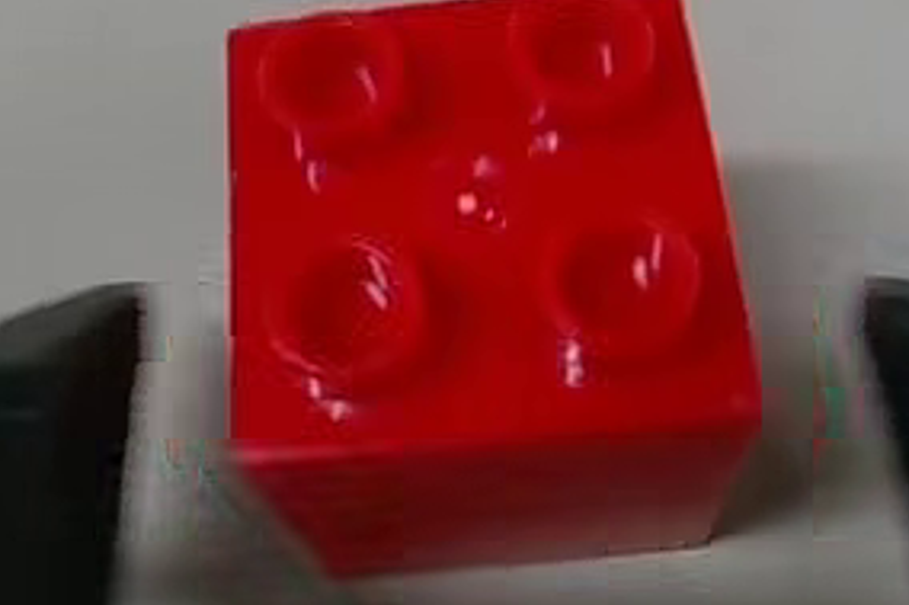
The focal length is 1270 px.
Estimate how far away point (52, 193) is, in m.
0.12
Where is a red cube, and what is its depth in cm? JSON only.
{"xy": [491, 328], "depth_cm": 7.8}
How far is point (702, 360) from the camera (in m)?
0.08
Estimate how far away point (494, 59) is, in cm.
8.5
